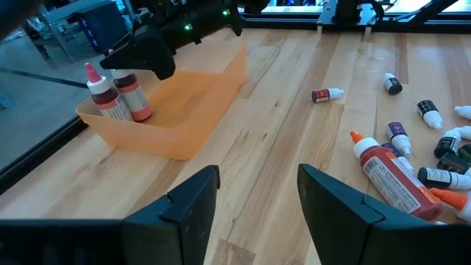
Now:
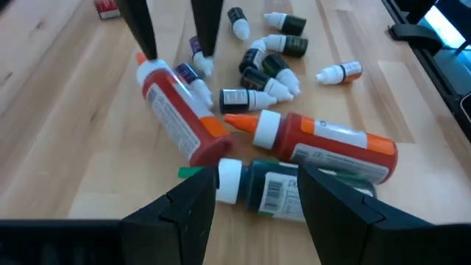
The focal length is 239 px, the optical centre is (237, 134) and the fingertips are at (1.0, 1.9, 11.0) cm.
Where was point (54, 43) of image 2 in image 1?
[287, 116]
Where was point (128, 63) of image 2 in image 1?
[337, 135]
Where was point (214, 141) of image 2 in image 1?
[431, 206]
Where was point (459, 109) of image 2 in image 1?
out of view
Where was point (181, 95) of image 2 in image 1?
[399, 167]
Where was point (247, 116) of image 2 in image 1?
[455, 193]
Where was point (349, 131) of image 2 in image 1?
out of view
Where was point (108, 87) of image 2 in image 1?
[326, 150]
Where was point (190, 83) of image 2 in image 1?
[396, 158]
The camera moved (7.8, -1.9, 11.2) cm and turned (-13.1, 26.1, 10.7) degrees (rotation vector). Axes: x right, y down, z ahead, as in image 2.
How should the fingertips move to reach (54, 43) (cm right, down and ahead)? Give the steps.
Match in image 1: (287, 116)
Lens distortion: small
Corrected for the turn = (287, 116) rotated by (13.1, -26.1, -10.7) degrees = (166, 59)
Parallax in x = 166 - 54 = 112 px
Pixels from centre = 166 - 237 = -71 px
Depth = (focal length · move right - pixels from centre · move ahead) / parallax = (239 · 7.8 - (-71) · 11.2) / 112 = (1864.2 - (-795.2)) / 112 = 2659.4 / 112 = 23.7 cm
Right of the camera ≈ -18.3 cm
Down from the camera ≈ -9.2 cm
Offset = (right, down, depth) - fingertips = (-18.3, -9.2, 23.7) - (1.0, 1.9, 11.0) = (-19.3, -11.1, 12.7) cm
Between the fingers? no
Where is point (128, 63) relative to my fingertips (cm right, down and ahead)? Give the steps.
Match in image 1: (337, 135)
Lens distortion: small
Corrected for the turn = (337, 135) rotated by (13.1, -26.1, -10.7) degrees = (218, 73)
Parallax in x = 218 - 128 = 90 px
Pixels from centre = 218 - 237 = -19 px
Depth = (focal length · move right - pixels from centre · move ahead) / parallax = (239 · 7.8 - (-19) · 11.2) / 90 = (1864.2 - (-212.8)) / 90 = 2077 / 90 = 23.1 cm
Right of the camera = (x - centre x) · depth / focal length = (128 - 237) · 23.1 / 239 = -10.5 cm
Down from the camera = (y - centre y) · depth / focal length = (63 - 134) · 23.1 / 239 = -6.9 cm
Offset = (right, down, depth) - fingertips = (-10.5, -6.9, 23.1) - (1.0, 1.9, 11.0) = (-11.5, -8.8, 12.1) cm
Between the fingers? no
